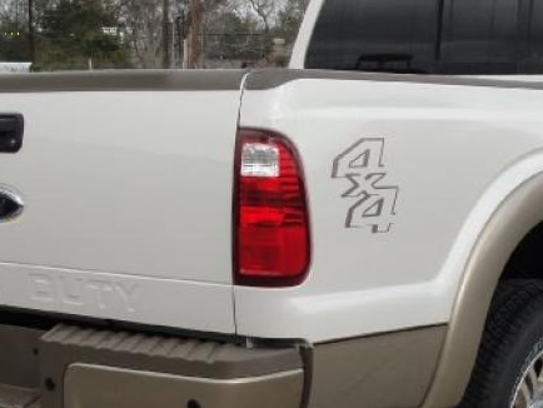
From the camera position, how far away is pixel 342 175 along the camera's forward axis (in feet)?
10.2

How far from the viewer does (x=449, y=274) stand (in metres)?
3.38

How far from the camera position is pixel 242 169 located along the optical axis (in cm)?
303

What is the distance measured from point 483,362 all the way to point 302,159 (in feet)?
3.21

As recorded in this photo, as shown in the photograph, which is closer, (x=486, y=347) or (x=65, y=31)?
(x=486, y=347)

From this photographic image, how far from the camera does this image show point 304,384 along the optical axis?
305cm

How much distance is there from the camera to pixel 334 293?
123 inches

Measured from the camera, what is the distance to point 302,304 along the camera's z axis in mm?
3033

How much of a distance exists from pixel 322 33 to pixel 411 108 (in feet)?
7.66

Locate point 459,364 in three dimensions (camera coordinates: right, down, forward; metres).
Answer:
(0.52, 0.45, 3.39)

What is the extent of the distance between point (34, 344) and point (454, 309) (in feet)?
3.79

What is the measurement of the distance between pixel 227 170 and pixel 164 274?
33 cm

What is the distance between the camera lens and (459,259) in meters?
3.40

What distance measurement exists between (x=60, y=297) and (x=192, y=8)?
117 ft

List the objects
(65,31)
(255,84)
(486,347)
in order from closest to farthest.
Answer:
(255,84)
(486,347)
(65,31)

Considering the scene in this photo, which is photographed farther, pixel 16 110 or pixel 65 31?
pixel 65 31

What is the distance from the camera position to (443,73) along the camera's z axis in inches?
200

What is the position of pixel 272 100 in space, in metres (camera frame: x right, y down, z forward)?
(0.00, -0.25, 3.01)

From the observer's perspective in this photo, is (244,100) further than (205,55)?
No

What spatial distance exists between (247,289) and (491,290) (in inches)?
32.0

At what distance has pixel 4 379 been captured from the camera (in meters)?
3.59

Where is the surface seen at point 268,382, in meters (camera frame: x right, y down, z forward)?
(-0.01, 0.43, 2.98)

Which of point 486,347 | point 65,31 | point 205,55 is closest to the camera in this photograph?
point 486,347
